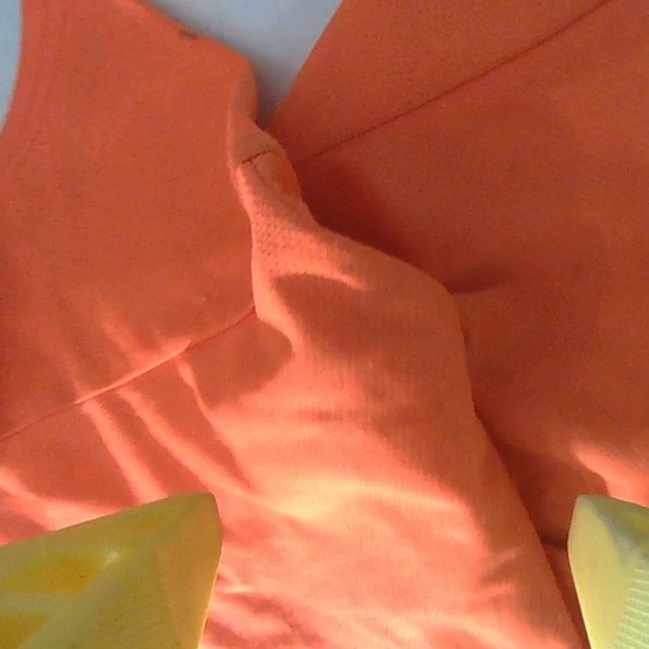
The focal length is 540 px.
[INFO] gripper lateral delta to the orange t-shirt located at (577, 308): 0.047m to the right.
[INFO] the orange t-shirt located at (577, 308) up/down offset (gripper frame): 0.014m up.
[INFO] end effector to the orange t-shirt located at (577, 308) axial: 0.058m.
